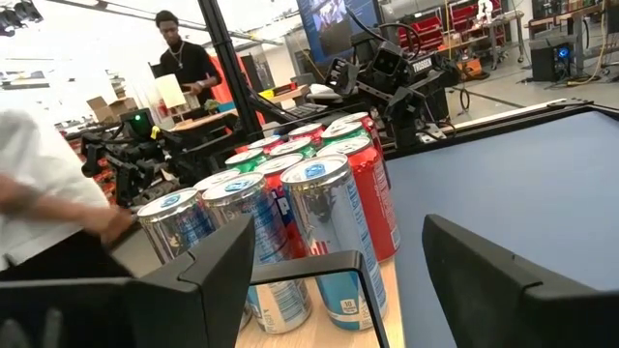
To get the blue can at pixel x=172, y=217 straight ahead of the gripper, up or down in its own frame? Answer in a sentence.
To aim directly at the blue can at pixel x=172, y=217, the end effector must shift, in its own frame, down.

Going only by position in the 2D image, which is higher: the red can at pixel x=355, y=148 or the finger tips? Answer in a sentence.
The red can at pixel x=355, y=148 is higher in the 2D image.

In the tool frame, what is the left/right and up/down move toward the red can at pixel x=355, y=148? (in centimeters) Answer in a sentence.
Aligning the claw with the red can at pixel x=355, y=148 in the gripper's own frame takes 3 cm to the right and 3 cm down.

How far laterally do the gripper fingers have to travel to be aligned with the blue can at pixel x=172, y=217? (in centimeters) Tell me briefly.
Just about 12 cm to the left.

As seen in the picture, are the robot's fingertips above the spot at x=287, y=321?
Yes.

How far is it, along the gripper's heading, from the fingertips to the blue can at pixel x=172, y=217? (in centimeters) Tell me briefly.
12 cm from the fingertips.

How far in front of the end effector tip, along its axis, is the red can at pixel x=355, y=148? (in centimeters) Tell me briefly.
Approximately 20 cm.

